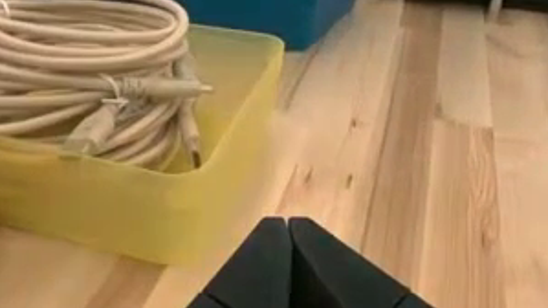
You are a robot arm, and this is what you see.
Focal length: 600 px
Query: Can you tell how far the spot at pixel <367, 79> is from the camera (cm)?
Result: 52.5
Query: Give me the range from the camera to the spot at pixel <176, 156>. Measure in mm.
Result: 393
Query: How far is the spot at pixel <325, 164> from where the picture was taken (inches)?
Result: 16.2
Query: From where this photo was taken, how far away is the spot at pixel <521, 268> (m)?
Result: 0.336
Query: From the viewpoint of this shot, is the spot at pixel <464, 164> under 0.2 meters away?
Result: No.
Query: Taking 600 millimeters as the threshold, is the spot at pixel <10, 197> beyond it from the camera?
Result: No.
